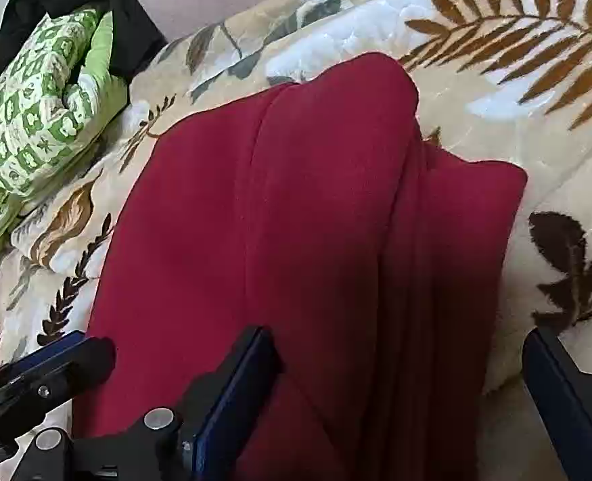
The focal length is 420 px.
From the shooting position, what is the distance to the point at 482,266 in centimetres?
12.3

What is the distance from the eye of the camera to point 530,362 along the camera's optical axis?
0.092 metres

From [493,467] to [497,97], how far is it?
16.4 centimetres

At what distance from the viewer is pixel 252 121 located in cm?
18.2

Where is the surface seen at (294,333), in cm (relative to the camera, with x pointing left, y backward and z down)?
(0.1, -10.7, 2.4)

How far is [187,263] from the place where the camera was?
6.69 inches

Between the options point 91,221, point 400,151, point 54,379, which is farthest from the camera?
point 91,221

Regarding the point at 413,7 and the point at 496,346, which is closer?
the point at 496,346

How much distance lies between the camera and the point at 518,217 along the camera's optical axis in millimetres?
137

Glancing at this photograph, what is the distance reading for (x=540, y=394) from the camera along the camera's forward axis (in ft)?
0.278

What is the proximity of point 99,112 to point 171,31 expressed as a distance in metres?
0.130

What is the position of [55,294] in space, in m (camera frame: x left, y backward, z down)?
(0.258, -0.389, 0.057)

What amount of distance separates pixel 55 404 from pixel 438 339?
15.4 centimetres

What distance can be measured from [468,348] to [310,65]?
0.721 ft

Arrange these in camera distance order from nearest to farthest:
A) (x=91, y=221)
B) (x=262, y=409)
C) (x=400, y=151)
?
(x=262, y=409) < (x=400, y=151) < (x=91, y=221)

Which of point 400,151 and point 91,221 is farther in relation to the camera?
point 91,221

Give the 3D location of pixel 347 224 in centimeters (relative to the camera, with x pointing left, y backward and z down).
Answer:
(-1.4, -11.1, -0.4)

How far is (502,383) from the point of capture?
0.114 meters

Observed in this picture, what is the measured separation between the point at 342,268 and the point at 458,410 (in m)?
0.055

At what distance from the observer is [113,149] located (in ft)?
1.681

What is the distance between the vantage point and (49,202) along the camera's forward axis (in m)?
0.512

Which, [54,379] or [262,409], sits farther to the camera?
[54,379]

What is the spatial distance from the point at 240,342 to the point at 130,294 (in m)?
0.100
